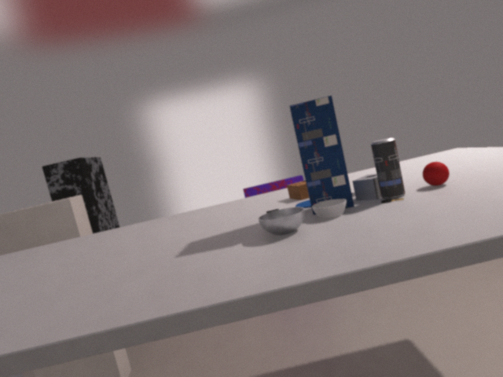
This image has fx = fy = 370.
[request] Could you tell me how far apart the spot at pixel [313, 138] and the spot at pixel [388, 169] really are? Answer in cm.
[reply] 18
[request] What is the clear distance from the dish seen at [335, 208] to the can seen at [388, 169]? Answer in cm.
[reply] 10
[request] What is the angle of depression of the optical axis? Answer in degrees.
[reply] 6
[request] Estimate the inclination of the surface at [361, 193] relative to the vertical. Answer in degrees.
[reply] 0
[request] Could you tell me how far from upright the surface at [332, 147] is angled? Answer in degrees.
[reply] 0
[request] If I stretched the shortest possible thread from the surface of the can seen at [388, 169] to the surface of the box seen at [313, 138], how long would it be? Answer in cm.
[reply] 7
